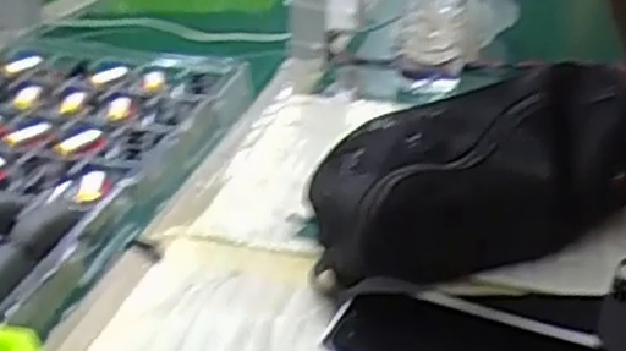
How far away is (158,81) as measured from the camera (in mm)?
756

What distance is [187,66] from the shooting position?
76.9 centimetres

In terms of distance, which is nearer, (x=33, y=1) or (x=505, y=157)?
(x=505, y=157)

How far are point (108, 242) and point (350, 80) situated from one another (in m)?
0.344

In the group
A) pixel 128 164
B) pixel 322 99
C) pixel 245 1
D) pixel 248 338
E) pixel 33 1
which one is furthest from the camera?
pixel 245 1

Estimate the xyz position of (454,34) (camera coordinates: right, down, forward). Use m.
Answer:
(0.128, -0.127, 0.783)

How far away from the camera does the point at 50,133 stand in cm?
63.6

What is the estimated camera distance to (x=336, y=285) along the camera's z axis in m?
0.478

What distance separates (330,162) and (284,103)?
0.664 ft

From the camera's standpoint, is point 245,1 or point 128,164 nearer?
point 128,164

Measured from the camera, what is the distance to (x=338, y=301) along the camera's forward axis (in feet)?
1.556

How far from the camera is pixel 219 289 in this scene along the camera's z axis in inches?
19.07

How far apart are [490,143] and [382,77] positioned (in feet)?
1.031

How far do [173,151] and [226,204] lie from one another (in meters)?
0.073

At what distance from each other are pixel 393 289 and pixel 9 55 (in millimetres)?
501

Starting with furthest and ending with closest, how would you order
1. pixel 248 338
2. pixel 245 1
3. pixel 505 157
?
pixel 245 1, pixel 505 157, pixel 248 338

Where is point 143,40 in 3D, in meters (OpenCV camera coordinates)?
(-0.199, -0.158, 0.991)

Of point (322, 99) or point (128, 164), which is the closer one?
point (128, 164)

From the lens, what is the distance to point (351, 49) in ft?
2.953

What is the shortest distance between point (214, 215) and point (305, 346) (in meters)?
0.157

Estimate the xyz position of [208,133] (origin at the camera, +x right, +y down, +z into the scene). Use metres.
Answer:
(-0.086, -0.034, 0.687)

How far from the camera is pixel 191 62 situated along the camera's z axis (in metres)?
0.771

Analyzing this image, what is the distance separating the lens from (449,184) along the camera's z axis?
0.495 metres
